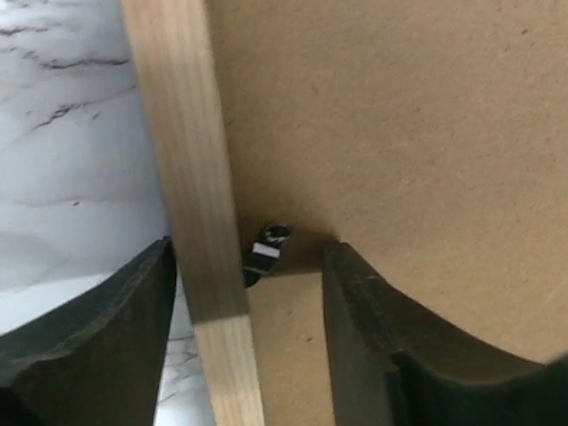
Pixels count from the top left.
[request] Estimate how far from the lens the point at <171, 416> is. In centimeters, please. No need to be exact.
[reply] Roughly 20 cm.
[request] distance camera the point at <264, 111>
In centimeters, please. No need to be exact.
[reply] Roughly 12 cm.
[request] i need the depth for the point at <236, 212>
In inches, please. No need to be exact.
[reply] Roughly 5 in.
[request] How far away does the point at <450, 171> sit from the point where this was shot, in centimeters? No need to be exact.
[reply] Roughly 15 cm.
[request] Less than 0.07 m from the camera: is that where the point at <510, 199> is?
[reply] No.
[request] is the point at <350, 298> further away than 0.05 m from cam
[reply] Yes.
